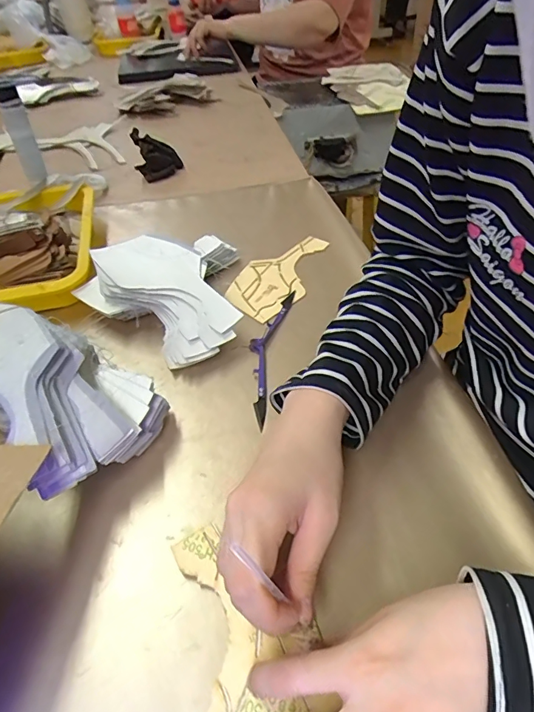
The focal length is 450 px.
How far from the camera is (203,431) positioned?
0.38 metres

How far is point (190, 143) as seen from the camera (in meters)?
0.84

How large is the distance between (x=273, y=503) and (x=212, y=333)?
0.21m

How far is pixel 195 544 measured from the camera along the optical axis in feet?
1.02

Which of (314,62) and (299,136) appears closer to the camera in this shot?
(299,136)

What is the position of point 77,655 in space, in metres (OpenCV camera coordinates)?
(-0.115, 0.182, 0.273)

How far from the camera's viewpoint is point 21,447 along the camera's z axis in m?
0.29

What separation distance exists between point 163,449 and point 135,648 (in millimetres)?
140

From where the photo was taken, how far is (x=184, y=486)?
350 millimetres

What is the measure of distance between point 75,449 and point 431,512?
25.7cm

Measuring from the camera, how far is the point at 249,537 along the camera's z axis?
23.7 centimetres

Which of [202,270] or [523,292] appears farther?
[202,270]

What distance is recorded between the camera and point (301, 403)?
1.039ft

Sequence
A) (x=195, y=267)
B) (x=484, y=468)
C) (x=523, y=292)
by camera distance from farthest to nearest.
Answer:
1. (x=195, y=267)
2. (x=484, y=468)
3. (x=523, y=292)

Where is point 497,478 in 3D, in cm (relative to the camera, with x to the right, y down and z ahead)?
(17.2, 9.1, 33.5)

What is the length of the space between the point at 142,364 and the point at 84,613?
21.6 centimetres

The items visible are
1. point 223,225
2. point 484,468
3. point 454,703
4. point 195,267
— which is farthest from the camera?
point 223,225

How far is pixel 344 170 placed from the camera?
1070 millimetres

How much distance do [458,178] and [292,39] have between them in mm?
1226

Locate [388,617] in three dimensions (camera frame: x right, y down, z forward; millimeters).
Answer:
(62, 134, 229)

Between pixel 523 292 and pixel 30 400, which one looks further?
pixel 30 400

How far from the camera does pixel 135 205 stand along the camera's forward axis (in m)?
0.67

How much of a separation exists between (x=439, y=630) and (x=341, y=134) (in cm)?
102.5
